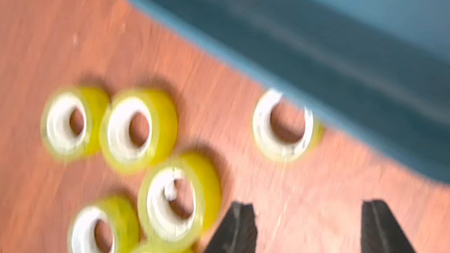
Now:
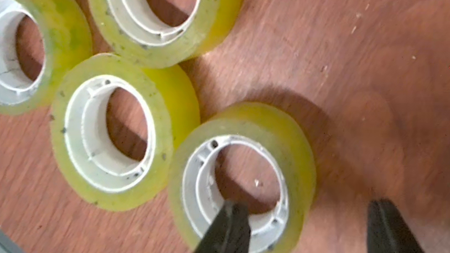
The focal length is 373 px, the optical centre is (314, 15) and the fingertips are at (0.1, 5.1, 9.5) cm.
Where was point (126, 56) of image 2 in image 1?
[157, 245]
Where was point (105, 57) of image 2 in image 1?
[146, 246]
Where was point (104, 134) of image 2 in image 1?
out of view
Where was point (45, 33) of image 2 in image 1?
[114, 231]
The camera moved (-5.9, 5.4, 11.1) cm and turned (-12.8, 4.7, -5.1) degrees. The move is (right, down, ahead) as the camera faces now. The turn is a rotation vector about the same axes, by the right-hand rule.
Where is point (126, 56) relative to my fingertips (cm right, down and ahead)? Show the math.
In image 1: (157, 245)
Lens distortion: small, but non-square pixels can throw off triangulation
Estimated depth ≈ 12.1 cm
Right of the camera = (x - centre x) × depth / focal length = (126 - 314) × 12.1 / 373 = -6.1 cm
Down from the camera = (y - centre y) × depth / focal length = (56 - 15) × 12.1 / 373 = 1.3 cm
Offset = (right, down, depth) - fingertips = (-6.1, 1.3, 12.1) - (0.1, 5.1, 9.5) = (-6.2, -3.8, 2.6) cm
Would the fingertips close on that exact spot? no
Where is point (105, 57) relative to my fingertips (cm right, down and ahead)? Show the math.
In image 1: (146, 246)
Lens distortion: small, but non-square pixels can throw off triangulation
Estimated depth ≈ 12.3 cm
Right of the camera = (x - centre x) × depth / focal length = (105 - 314) × 12.3 / 373 = -6.9 cm
Down from the camera = (y - centre y) × depth / focal length = (57 - 15) × 12.3 / 373 = 1.4 cm
Offset = (right, down, depth) - fingertips = (-6.9, 1.4, 12.3) - (0.1, 5.1, 9.5) = (-7.0, -3.7, 2.8) cm
Would the fingertips close on that exact spot? no
